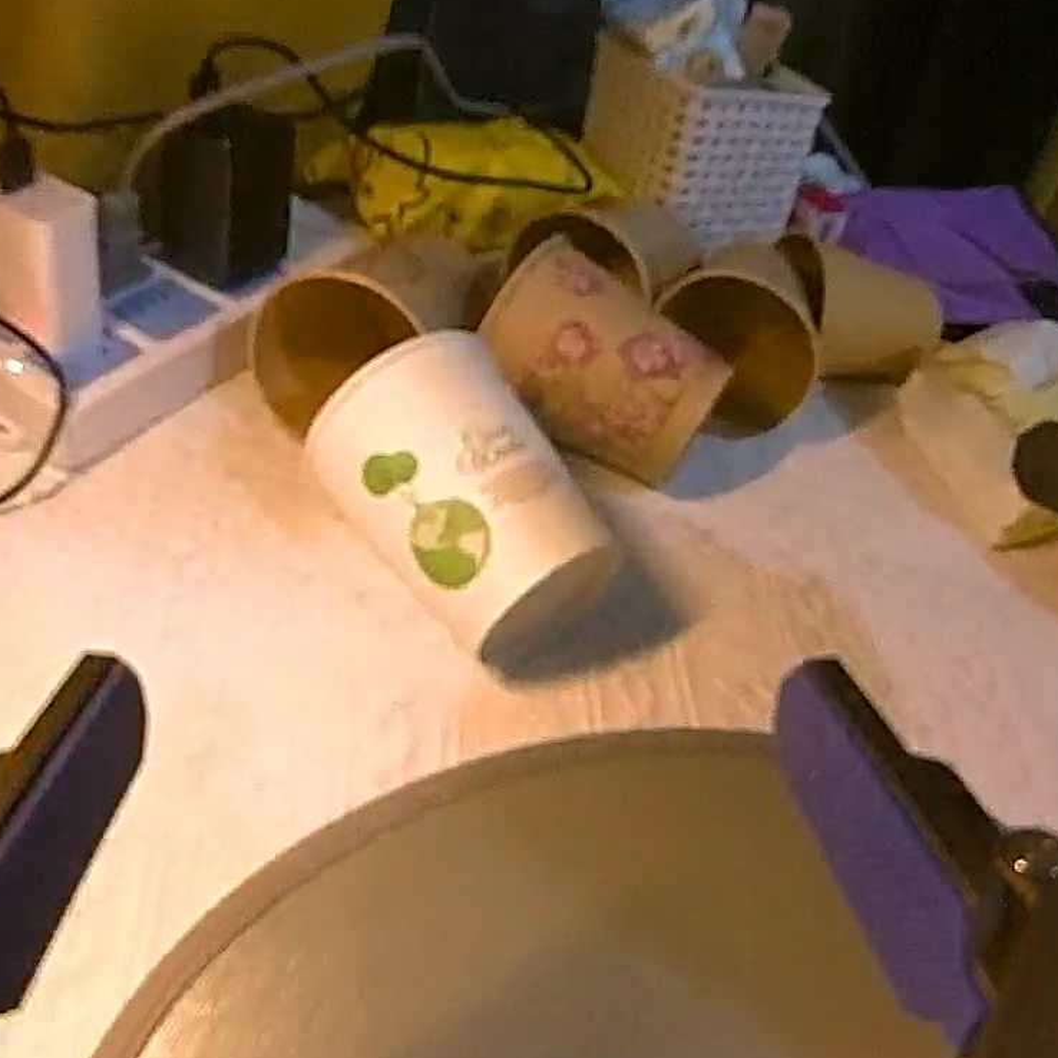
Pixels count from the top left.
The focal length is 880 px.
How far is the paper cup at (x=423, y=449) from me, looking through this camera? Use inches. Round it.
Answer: Roughly 10 inches from the viewpoint.
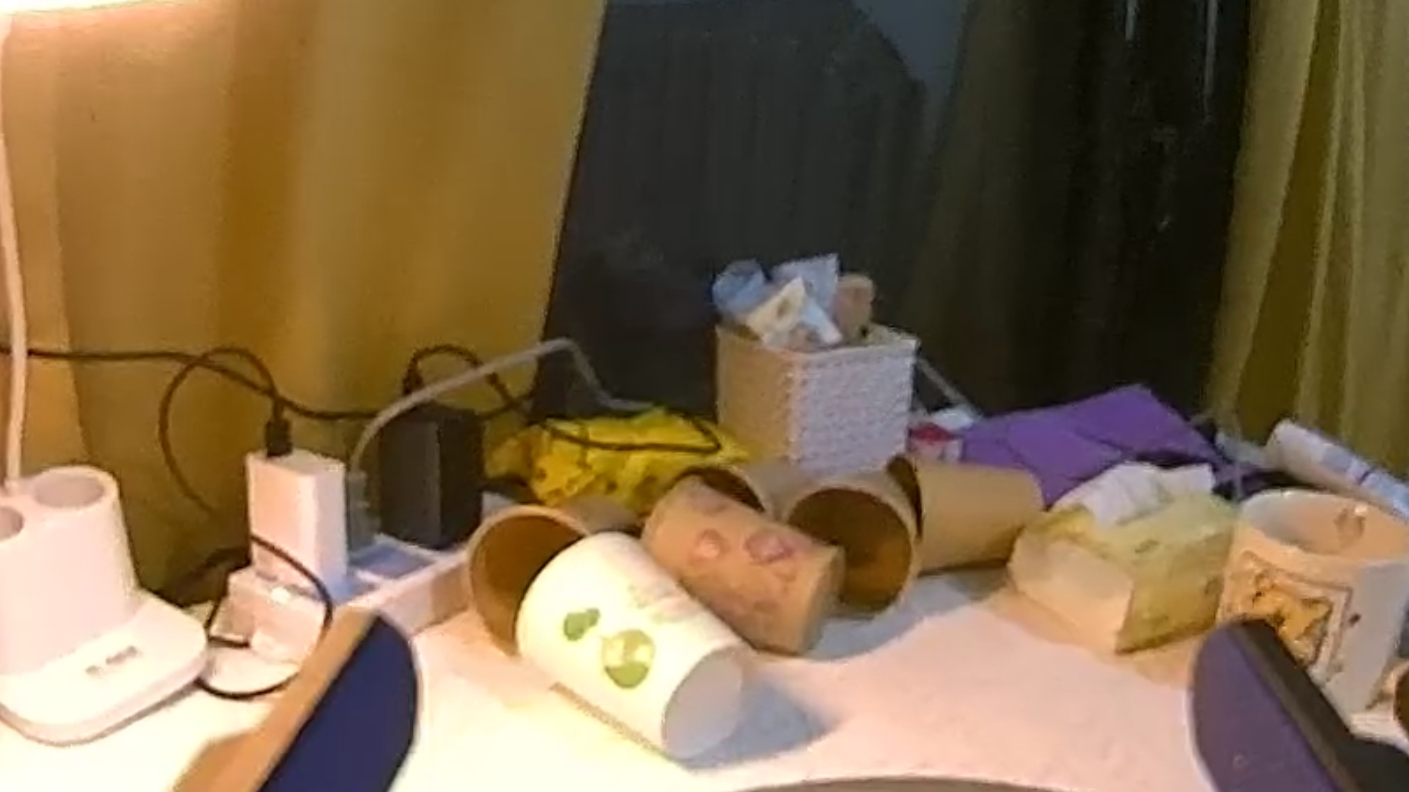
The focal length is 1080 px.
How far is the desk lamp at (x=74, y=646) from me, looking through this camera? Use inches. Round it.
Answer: Roughly 15 inches from the viewpoint.
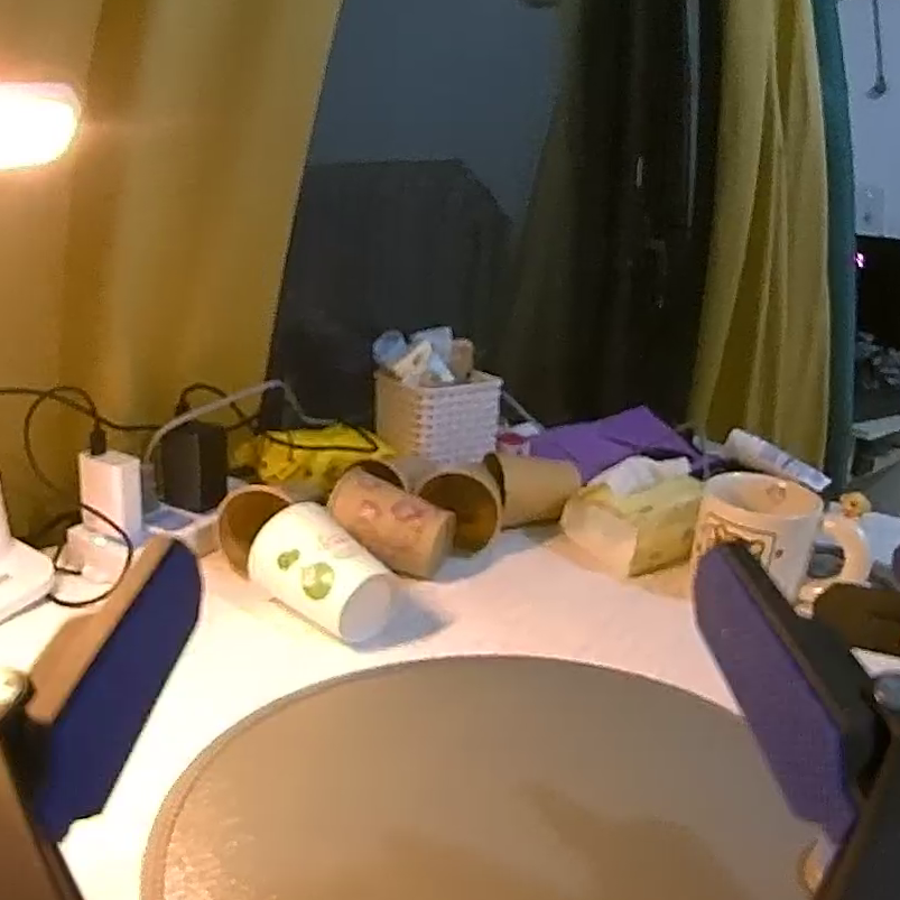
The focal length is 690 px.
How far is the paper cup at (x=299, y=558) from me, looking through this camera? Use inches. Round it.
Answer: Roughly 16 inches from the viewpoint.
